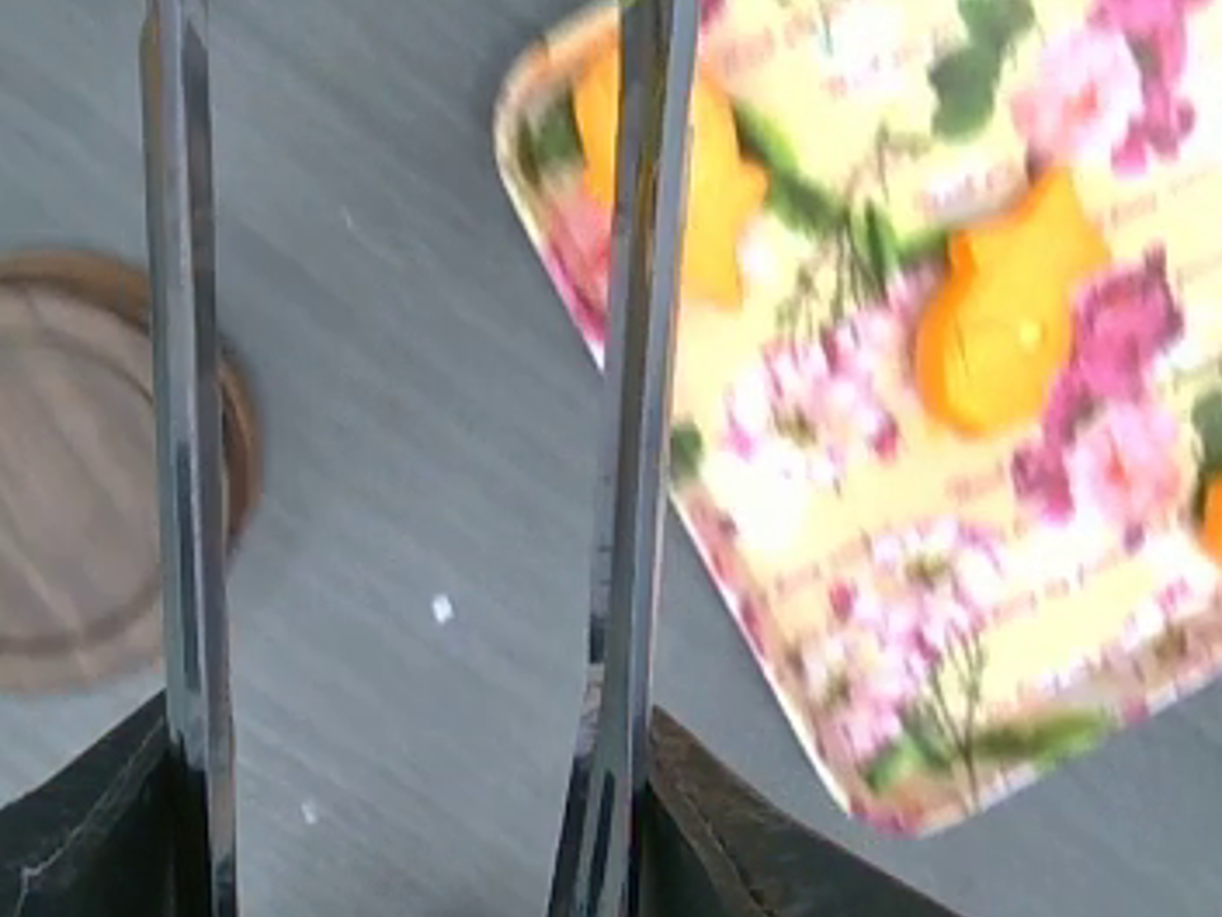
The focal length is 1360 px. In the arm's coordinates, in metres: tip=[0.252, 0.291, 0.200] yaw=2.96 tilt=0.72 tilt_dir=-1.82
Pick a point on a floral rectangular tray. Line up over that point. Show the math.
Floral rectangular tray: pixel (1126, 78)
Spot straight below the gripper: (381, 515)
Offset right in the image ≈ 0.175 m
Offset up in the image ≈ 0.104 m
Image right, in the arm's axes = (cos(yaw), sin(yaw)) = (cos(2.96), sin(2.96)) = (-0.984, 0.181)
Image up, in the arm's axes = (-sin(yaw), cos(yaw)) = (-0.181, -0.984)
Move = offset right × image right + offset up × image up = 0.175 × (-0.984, 0.181) + 0.104 × (-0.181, -0.984) = (-0.191, -0.071) m
Goal = tip + move = (0.252, 0.291) + (-0.191, -0.071) = (0.061, 0.220) m
Distance to move = √((-0.191)² + (-0.071)²) = 0.204 m
Already lined up (within 0.02 m)? 0.204 ≥ 0.02, so no
